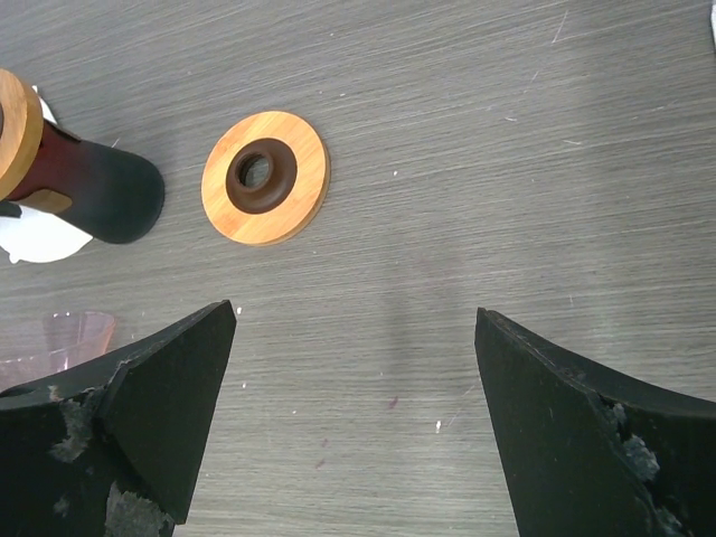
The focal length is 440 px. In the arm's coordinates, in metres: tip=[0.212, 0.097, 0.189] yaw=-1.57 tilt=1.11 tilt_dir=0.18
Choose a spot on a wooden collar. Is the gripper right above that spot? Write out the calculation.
Wooden collar: pixel (20, 131)
Where the gripper would land: (438, 342)
Error right in the image ≈ -0.240 m
Error up in the image ≈ 0.129 m
Image right, in the arm's axes = (cos(yaw), sin(yaw)) = (cos(-1.57), sin(-1.57)) = (0.001, -1.000)
Image up, in the arm's axes = (-sin(yaw), cos(yaw)) = (1.000, 0.001)
Move = error right × image right + error up × image up = -0.240 × (0.001, -1.000) + 0.129 × (1.000, 0.001) = (0.129, 0.240) m
Goal = tip + move = (0.212, 0.097) + (0.129, 0.240) = (0.341, 0.337) m
Length of the move = √(0.129² + 0.240²) = 0.272 m
Lined up (within 0.02 m)? 0.272 ≥ 0.02, so no
